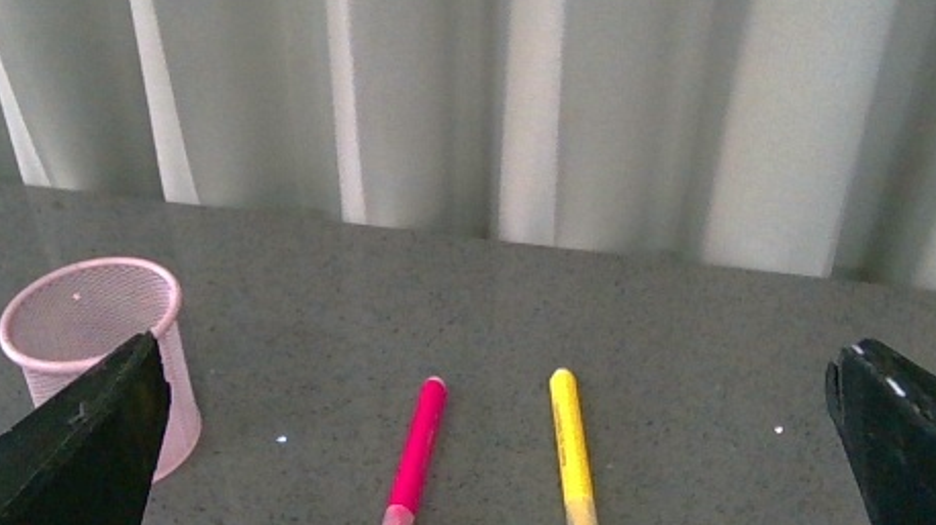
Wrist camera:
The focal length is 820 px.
Operator: What's the left/right, up/down, in/out move that gets the jaws onto the pink pen seen at (x=409, y=479)? (in inches)
Robot: left by 0.5, down by 11.1 and forward by 8.5
Operator: Which side would I find the pink cup seen at (x=82, y=325) on relative to my fingers, left or right?
Robot: left
Operator: how far do the fingers have to go forward to get to the pink cup seen at (x=82, y=325)
(in inches) Leave out the unit.
Robot: 10.5
